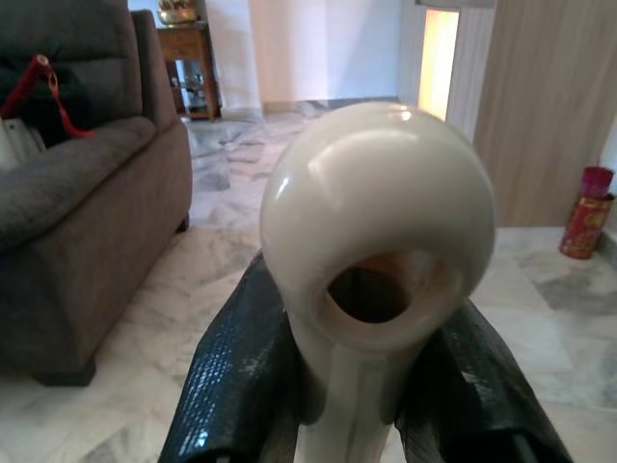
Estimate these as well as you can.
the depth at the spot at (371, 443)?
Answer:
Approximately 8.0 cm.
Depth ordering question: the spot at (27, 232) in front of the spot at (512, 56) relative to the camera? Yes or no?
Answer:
Yes
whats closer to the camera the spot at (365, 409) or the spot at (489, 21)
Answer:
The spot at (365, 409) is in front.
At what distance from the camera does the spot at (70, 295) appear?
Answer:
Somewhere near 86.8 cm.
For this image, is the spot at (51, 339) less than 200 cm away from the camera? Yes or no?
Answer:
Yes
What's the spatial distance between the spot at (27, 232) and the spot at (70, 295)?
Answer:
About 16.2 cm.
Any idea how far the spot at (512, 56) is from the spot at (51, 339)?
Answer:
~145.0 cm
